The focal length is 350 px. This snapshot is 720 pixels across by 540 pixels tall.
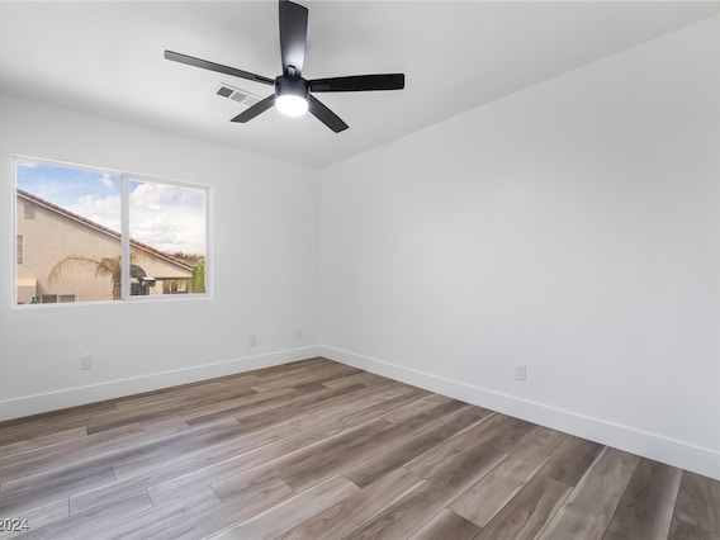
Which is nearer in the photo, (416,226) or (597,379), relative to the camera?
(597,379)

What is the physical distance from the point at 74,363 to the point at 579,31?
460cm

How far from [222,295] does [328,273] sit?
141 centimetres

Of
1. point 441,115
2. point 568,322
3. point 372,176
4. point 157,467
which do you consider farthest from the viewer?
point 372,176

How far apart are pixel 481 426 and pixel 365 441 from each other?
36.6 inches

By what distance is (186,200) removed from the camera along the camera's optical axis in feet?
12.7

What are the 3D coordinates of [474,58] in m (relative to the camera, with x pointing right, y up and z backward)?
(0.79, 1.45, -2.38)

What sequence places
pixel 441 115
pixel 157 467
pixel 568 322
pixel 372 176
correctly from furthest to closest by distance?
1. pixel 372 176
2. pixel 441 115
3. pixel 568 322
4. pixel 157 467

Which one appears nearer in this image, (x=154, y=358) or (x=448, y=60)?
(x=448, y=60)

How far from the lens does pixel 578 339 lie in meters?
2.52

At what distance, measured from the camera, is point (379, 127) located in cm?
348

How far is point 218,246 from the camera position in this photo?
13.0 feet

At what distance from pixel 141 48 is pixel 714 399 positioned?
4108 mm

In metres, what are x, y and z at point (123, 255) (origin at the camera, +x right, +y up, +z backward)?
(-2.34, 0.14, -3.46)

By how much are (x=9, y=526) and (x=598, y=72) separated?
14.0 ft

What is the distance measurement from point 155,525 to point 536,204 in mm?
3132

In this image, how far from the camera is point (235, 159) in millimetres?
4094

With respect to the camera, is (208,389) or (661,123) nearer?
(661,123)

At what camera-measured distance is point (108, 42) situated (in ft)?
7.19

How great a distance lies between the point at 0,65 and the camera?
241 cm

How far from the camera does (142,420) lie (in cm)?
281

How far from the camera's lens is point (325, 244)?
190 inches

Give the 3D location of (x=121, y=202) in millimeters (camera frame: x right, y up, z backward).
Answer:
(-2355, 668, -3440)
